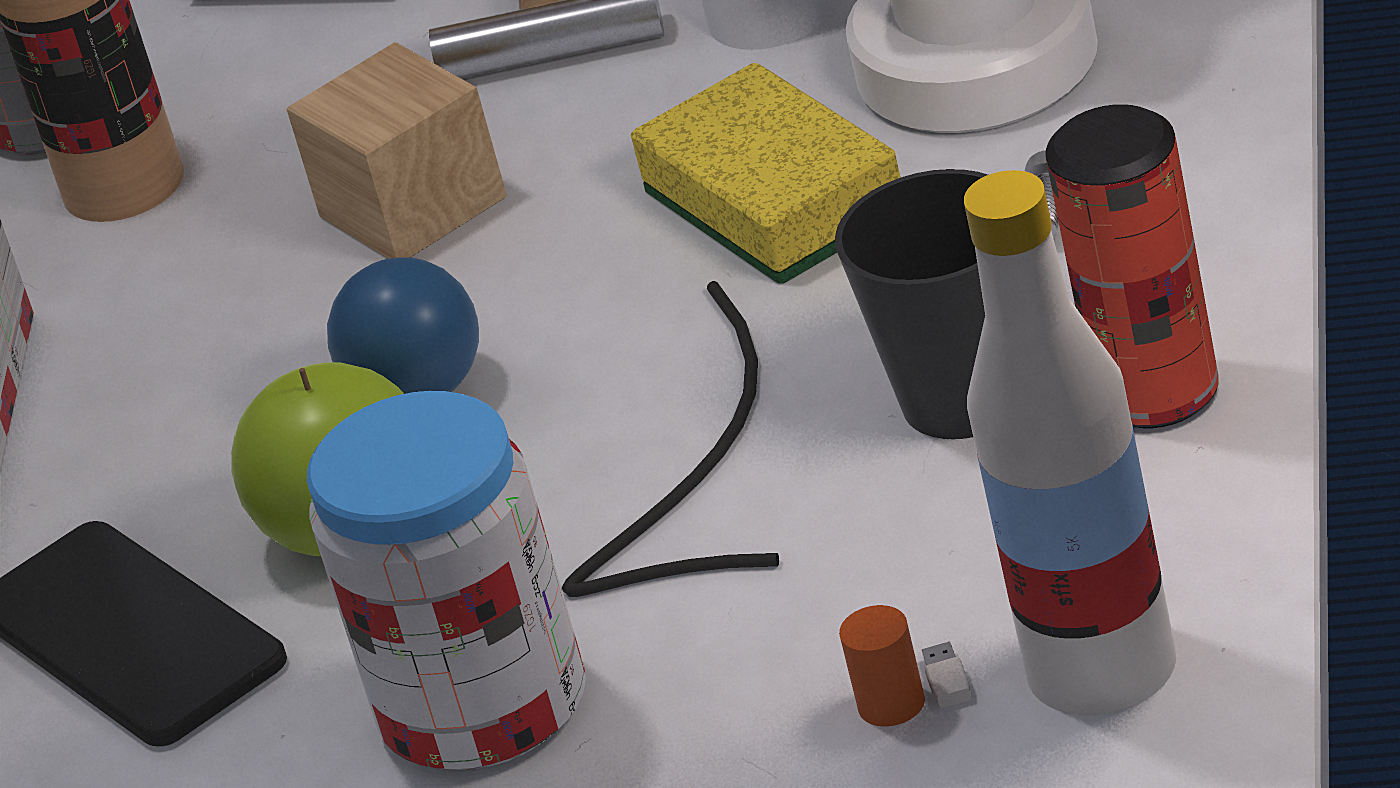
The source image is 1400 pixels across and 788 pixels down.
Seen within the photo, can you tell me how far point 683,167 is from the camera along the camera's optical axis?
223.8 cm

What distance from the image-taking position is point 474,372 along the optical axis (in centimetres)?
220.5

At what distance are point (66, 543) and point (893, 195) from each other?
0.39m

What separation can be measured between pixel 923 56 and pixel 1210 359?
26.6 centimetres

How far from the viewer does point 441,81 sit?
2278mm

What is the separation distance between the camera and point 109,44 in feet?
7.58

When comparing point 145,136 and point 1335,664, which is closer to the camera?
point 145,136

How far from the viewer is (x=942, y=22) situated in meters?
2.26

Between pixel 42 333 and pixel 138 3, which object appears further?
pixel 138 3

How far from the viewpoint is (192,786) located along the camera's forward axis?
2.02 metres

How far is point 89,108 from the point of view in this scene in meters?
2.32

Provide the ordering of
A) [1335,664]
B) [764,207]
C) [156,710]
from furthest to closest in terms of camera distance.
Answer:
[1335,664] → [764,207] → [156,710]

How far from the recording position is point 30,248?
7.733ft

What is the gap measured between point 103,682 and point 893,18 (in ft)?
1.65

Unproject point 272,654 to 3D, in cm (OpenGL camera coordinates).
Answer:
(-17.7, -10.8, -206.3)

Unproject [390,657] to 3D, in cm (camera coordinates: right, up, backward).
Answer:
(-12.2, -10.4, -195.5)

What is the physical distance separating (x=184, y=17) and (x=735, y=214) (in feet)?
1.34
